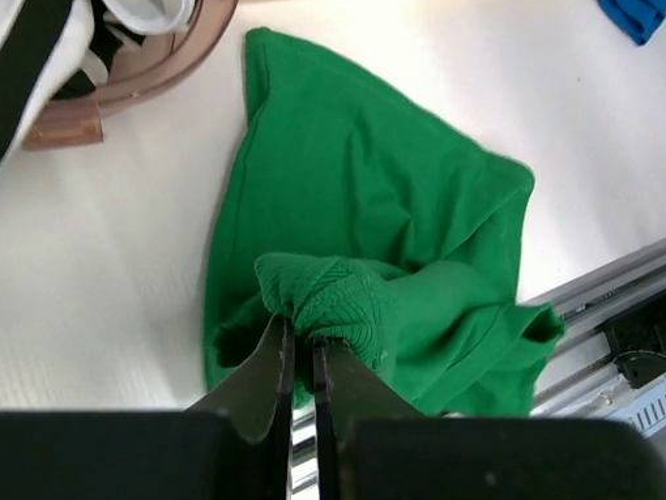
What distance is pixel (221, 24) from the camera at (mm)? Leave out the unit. 282
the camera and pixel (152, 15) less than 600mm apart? yes
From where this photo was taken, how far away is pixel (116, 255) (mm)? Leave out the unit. 337
